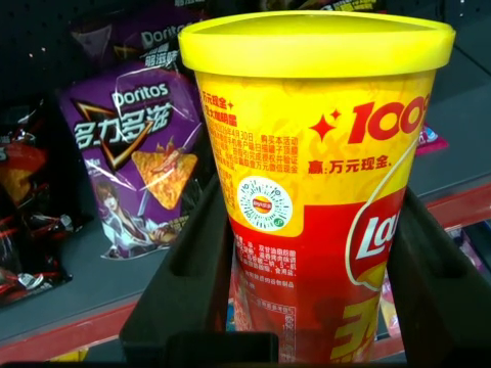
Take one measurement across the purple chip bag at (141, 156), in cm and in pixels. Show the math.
Real size ≈ 13.0 cm
Edge pixels: (88, 172), (194, 141)
Apparent size = √((194 − 88)² + (172 − 141)²) = 110 px
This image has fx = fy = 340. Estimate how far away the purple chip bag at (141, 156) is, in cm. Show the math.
Depth = focal length × real size ÷ apparent size = 340 × 13.0 ÷ 110 = 40.2 cm
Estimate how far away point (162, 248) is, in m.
0.41
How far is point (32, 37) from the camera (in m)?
0.46
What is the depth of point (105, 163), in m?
0.39
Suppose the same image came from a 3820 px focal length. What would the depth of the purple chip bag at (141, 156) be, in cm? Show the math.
Depth = focal length × real size ÷ apparent size = 3820 × 13.0 ÷ 110 = 451.5 cm
